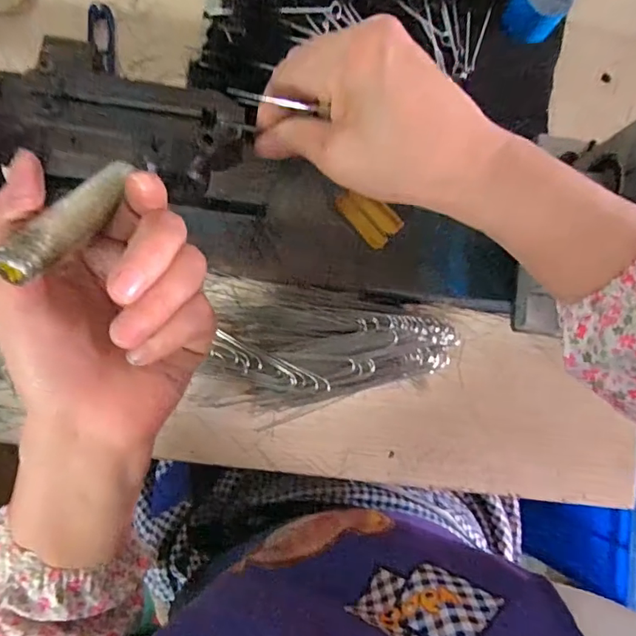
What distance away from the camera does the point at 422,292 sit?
412 millimetres

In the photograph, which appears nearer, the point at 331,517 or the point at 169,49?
the point at 331,517

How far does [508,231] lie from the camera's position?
24.3 centimetres

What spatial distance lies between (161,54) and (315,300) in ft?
0.86

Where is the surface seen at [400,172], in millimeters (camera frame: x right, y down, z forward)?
(38, -68, 233)

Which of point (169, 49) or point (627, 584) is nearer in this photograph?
point (169, 49)

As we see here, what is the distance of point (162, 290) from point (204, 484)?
11.88 inches

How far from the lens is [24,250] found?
7.28 inches

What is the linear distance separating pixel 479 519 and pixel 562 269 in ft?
0.99

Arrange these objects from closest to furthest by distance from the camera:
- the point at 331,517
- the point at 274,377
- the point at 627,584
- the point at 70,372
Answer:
the point at 70,372 → the point at 331,517 → the point at 274,377 → the point at 627,584

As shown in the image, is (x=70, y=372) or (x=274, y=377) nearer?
(x=70, y=372)

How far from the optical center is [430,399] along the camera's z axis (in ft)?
1.41

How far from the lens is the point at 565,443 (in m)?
0.44

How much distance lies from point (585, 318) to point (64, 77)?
0.29 metres

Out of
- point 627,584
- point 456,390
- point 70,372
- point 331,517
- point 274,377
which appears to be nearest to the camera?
point 70,372

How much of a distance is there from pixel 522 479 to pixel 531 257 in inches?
10.37

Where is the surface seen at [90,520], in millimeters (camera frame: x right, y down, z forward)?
(-115, 103, 230)

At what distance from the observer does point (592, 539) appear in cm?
55.8

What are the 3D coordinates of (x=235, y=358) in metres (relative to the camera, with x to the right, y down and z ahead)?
(-0.069, 0.035, 0.394)

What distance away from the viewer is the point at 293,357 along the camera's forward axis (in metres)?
0.40

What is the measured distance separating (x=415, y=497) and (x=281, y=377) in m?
0.17

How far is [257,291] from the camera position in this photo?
0.42m

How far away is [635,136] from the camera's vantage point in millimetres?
279
